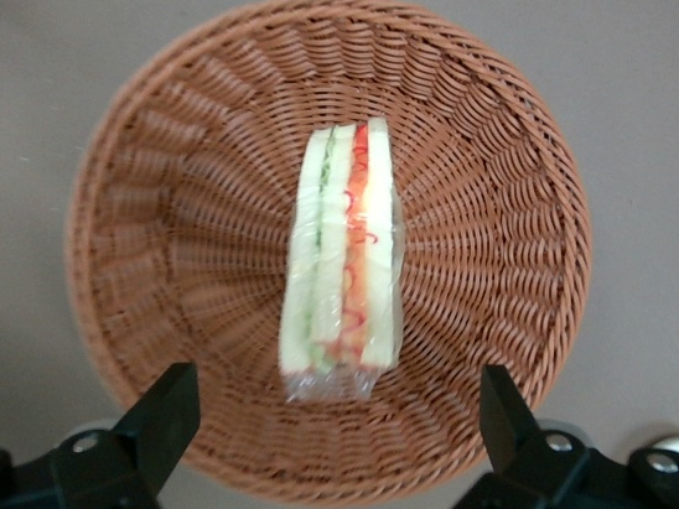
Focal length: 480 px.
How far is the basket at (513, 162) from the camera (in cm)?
26.6
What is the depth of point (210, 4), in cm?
30.4
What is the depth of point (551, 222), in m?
0.278
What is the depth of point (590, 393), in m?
0.343
